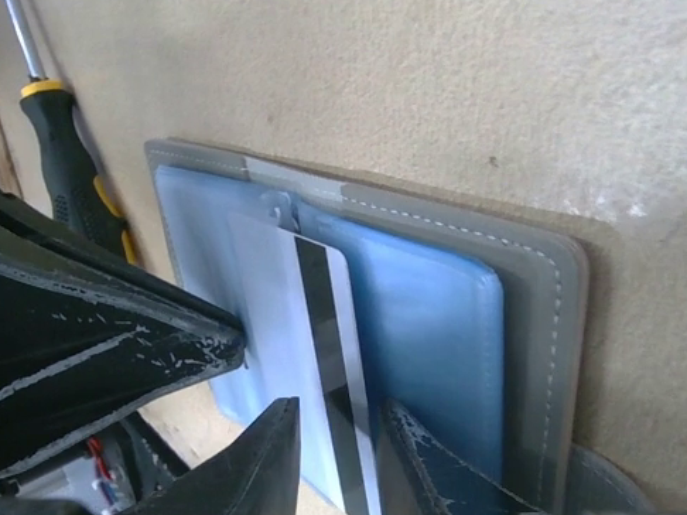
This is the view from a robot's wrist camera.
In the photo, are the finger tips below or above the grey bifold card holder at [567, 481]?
above

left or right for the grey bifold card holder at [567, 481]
right

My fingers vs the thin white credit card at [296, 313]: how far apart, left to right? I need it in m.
left: 0.010

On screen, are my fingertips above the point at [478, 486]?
yes

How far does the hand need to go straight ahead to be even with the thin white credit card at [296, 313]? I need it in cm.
2.4

